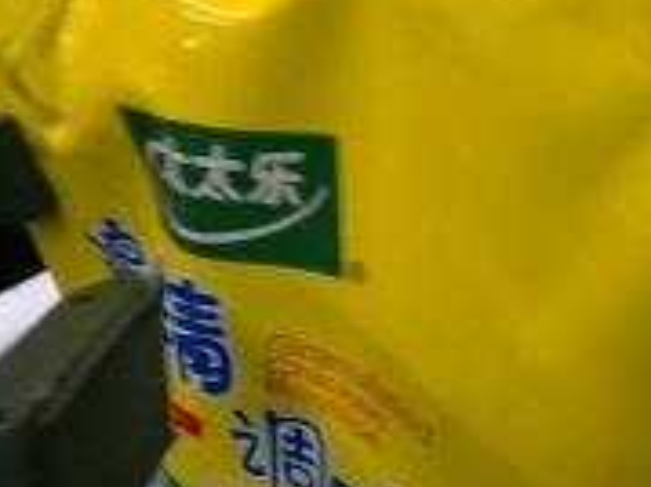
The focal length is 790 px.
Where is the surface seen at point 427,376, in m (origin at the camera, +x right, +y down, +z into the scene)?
(0.013, 0.016, 0.095)

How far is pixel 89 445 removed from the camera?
0.255 feet

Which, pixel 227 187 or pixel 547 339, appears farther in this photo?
pixel 227 187

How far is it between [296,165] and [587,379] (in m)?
0.042

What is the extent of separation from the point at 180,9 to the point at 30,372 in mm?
47

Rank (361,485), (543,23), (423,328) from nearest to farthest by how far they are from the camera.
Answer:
(543,23)
(423,328)
(361,485)

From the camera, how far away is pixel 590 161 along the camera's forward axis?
0.237ft

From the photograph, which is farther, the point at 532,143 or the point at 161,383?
the point at 161,383

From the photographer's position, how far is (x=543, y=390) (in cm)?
8.3

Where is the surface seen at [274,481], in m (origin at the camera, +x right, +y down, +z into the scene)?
(-0.008, 0.040, 0.129)

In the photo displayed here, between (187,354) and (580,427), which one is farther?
(187,354)

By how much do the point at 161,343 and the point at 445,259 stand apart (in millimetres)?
36

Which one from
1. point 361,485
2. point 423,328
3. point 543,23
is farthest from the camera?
point 361,485

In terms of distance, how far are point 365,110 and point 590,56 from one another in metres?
0.027

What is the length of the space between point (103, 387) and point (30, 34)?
0.065 m

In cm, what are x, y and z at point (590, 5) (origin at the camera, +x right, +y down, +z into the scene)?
(2.3, -2.0, 6.8)

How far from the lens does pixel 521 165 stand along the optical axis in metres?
0.076

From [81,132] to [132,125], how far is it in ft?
0.051

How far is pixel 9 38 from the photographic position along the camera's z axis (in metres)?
0.124

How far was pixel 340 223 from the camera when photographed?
0.097m

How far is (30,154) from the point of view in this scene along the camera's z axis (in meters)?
0.142

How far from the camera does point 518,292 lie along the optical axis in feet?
0.269

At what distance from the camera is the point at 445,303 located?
9.0cm
